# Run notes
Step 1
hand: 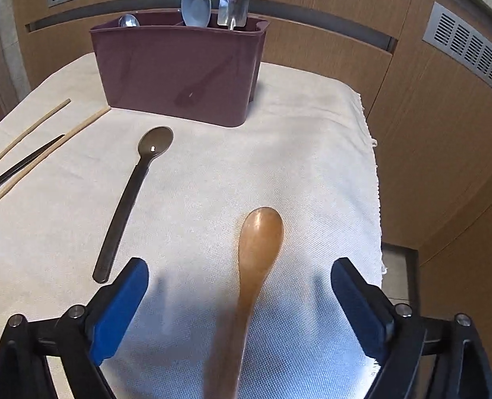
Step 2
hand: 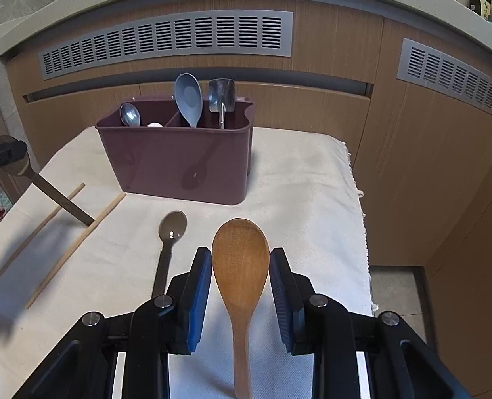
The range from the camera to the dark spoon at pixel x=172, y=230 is 0.26 m.
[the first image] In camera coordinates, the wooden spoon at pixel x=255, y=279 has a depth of 0.14 m.
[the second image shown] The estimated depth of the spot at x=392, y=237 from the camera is 0.59 m.
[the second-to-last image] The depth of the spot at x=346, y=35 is 0.30 m.
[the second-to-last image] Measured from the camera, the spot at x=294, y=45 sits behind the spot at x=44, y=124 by 0.11 m.
